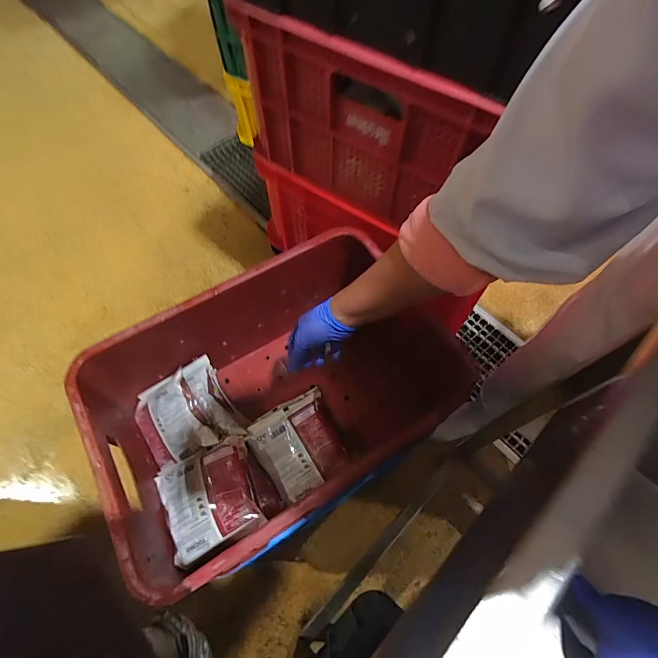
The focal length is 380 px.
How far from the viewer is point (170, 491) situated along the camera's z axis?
22.99 inches

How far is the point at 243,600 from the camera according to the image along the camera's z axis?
0.814 meters

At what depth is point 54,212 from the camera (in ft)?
4.183

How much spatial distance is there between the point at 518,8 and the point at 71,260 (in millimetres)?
1322

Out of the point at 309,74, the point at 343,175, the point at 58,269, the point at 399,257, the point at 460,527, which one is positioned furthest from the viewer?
the point at 58,269

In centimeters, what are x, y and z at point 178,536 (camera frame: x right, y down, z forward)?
(-21.5, 29.6, 54.5)

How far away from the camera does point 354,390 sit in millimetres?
779

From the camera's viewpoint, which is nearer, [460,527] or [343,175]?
[343,175]

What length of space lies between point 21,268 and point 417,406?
1.300 m

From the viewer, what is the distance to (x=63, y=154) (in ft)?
4.629

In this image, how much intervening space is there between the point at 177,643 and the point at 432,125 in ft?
1.923

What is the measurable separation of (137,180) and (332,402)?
43.38 inches

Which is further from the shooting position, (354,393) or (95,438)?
(354,393)

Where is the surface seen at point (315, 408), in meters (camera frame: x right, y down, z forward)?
(-0.023, 0.141, 0.679)

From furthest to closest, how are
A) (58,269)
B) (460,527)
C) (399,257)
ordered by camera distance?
(58,269), (460,527), (399,257)

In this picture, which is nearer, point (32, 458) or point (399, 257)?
point (399, 257)

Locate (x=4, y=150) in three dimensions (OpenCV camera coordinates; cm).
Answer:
(-113.5, -62.4, 133.3)

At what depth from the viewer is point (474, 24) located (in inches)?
14.80

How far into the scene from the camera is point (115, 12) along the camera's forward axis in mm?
2027

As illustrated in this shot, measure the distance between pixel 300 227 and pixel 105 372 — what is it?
465mm

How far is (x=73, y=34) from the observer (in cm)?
193.4

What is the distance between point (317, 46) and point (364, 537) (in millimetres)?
915

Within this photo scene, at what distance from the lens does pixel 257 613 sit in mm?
806
